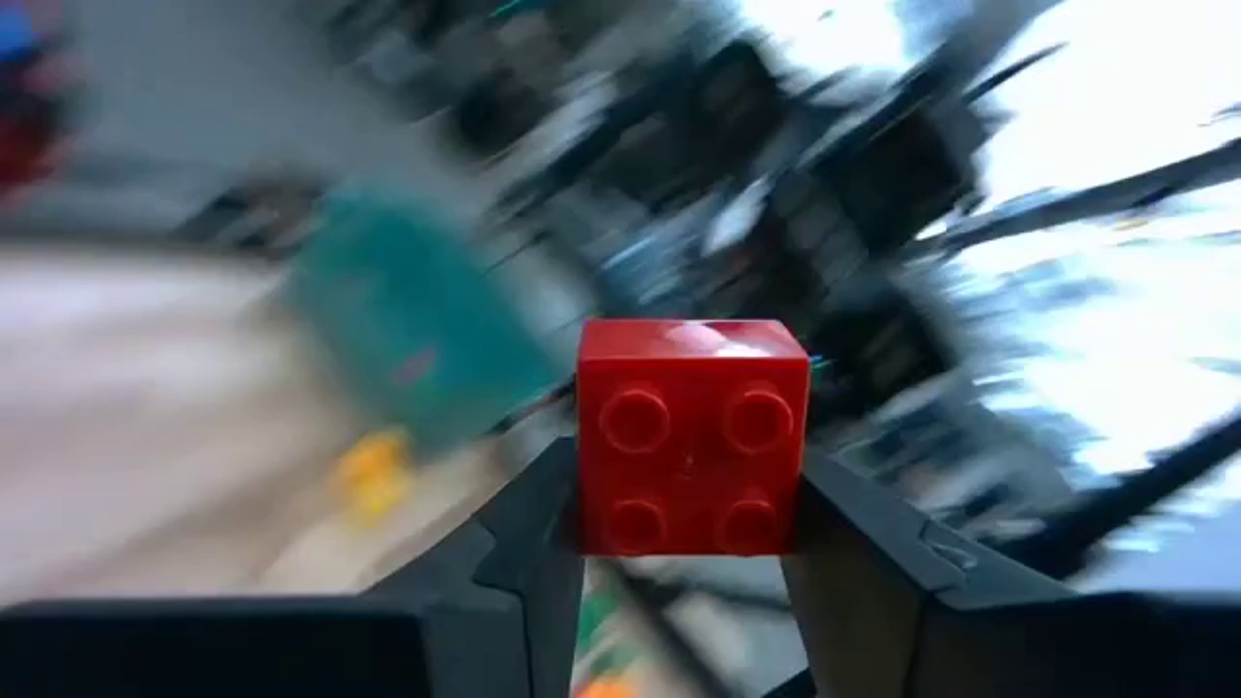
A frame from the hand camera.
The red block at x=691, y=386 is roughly 3.1cm across.
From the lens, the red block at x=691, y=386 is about 8.7cm away.
